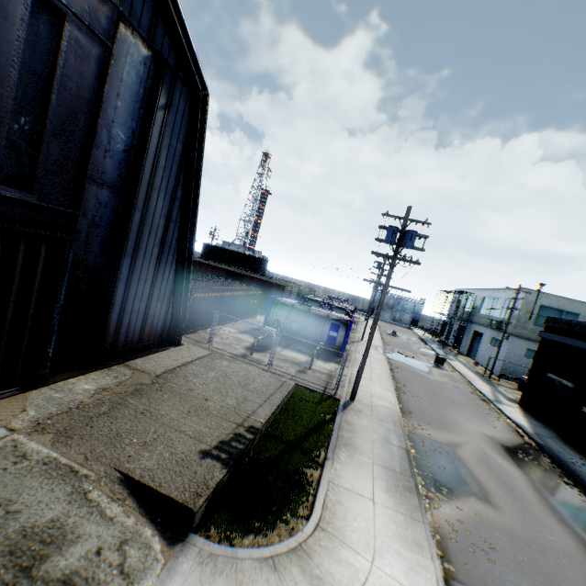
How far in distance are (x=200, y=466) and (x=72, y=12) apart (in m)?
11.0

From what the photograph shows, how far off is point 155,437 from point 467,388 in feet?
82.2

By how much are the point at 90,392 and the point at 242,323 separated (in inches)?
647

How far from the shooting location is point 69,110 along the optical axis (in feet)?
23.9

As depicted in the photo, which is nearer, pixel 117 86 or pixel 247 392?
pixel 117 86

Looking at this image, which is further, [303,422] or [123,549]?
[303,422]

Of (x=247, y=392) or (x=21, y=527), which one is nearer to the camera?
(x=21, y=527)

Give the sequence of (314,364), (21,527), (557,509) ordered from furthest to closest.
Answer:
(314,364), (557,509), (21,527)

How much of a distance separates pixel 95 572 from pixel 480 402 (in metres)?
24.0

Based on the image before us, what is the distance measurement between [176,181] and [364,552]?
513 inches

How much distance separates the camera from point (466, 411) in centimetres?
1847

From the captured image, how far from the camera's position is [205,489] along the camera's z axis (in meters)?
6.42

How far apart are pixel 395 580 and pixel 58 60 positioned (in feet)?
44.6

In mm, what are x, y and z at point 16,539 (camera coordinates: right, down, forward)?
(-4291, 3840, 4567)

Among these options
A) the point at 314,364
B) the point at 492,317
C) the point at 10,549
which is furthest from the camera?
the point at 492,317

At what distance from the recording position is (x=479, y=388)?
971 inches

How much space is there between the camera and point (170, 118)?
34.6 feet

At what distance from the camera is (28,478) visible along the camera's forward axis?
556 centimetres

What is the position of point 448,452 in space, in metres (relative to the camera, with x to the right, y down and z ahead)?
(6.67, 6.84, 12.59)

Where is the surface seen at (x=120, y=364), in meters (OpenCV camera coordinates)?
(-6.47, 2.69, 11.04)

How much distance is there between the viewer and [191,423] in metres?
8.58

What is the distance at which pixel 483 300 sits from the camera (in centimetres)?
4137

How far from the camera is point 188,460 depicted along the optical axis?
712 cm
